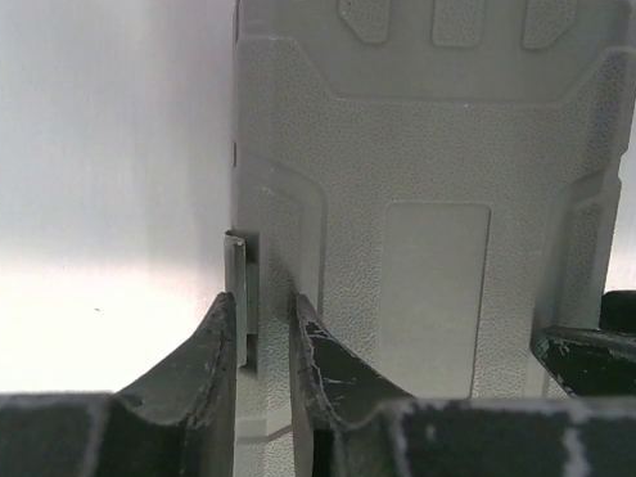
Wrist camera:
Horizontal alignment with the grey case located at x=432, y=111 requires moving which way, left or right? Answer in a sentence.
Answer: For alignment with the grey case located at x=432, y=111, the direction of travel is right.
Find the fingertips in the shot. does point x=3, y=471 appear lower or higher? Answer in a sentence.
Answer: Point x=3, y=471 is lower in the shot.
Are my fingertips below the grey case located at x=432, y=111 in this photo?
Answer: Yes.
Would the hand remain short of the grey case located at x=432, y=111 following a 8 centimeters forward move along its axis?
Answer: no
